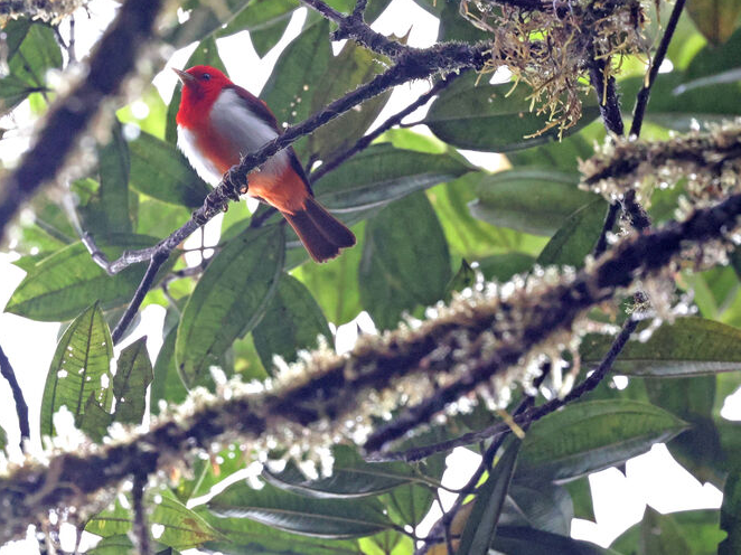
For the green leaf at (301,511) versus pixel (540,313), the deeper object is the green leaf at (301,511).
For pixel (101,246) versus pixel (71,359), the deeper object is pixel (101,246).
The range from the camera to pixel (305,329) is 83.4 centimetres.
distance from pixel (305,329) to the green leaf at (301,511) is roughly 12.6 centimetres
